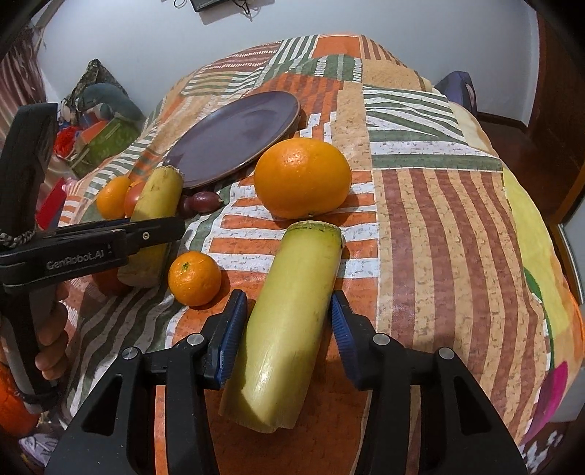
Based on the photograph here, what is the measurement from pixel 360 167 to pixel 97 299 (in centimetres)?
26.9

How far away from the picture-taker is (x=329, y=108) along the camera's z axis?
23.4cm

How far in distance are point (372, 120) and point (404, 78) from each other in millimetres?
268

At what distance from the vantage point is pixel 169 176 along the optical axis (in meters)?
0.175

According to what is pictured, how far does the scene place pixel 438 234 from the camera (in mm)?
118

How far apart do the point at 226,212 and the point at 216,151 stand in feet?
0.382

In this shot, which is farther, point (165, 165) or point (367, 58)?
point (367, 58)

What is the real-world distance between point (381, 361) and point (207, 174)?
0.227 metres

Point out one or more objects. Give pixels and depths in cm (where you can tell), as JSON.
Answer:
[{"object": "plate", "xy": [234, 139], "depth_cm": 24.9}, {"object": "backpack", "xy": [457, 88]}, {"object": "green box", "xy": [106, 139], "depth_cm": 103.7}]

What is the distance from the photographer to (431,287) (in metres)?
0.103

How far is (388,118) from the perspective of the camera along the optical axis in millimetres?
189

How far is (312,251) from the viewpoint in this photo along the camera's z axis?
0.356ft

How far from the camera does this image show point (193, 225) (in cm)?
17.5

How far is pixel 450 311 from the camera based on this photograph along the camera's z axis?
0.092 meters

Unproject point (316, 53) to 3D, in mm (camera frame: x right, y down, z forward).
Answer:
(72, -443, 387)

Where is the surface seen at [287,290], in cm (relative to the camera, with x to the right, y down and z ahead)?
(0.1, 2.1, 9.9)

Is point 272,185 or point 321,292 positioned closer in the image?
point 321,292

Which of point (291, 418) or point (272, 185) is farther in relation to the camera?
point (272, 185)
